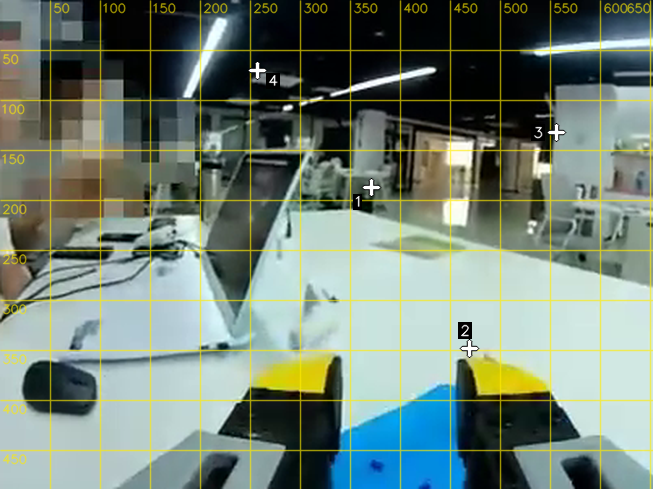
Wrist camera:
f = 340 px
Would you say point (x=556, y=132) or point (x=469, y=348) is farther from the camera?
Point (x=556, y=132) sits farther back.

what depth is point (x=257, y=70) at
Roughly 4.45 m from the viewpoint.

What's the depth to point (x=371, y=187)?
The depth is 4.53 m.

